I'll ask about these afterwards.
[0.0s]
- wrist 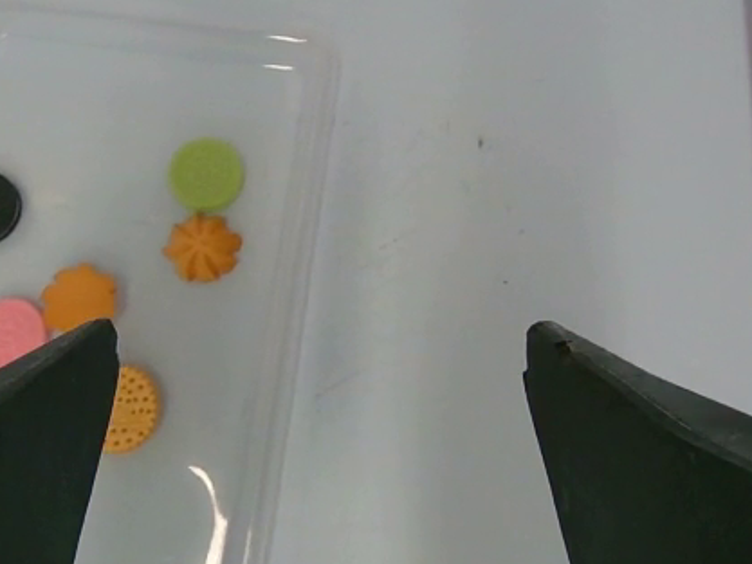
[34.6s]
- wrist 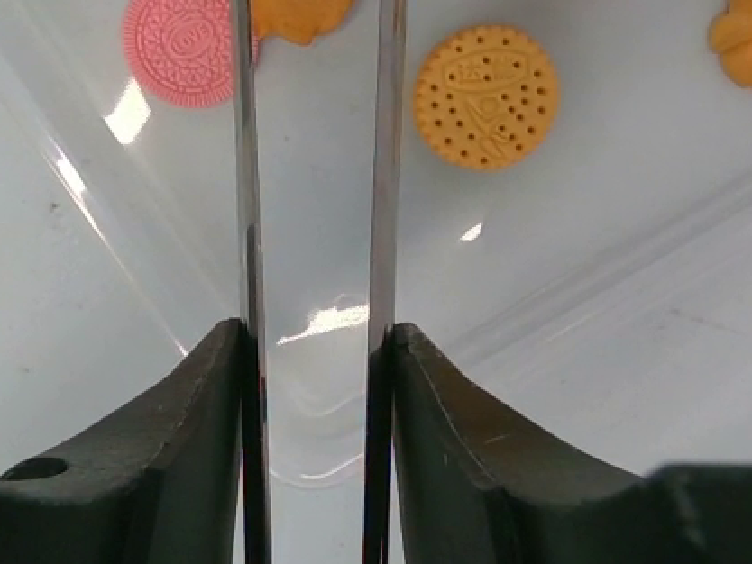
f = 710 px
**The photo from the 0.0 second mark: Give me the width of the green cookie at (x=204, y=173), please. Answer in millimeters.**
46

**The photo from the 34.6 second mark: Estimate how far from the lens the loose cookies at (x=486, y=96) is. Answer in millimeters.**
234

